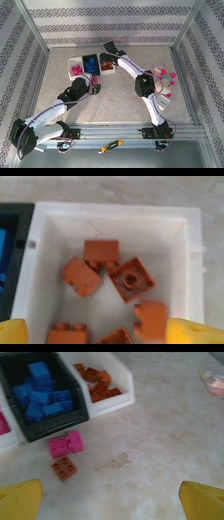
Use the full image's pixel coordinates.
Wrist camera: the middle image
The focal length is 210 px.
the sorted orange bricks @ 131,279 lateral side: Right
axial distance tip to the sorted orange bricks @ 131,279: 9.1 centimeters
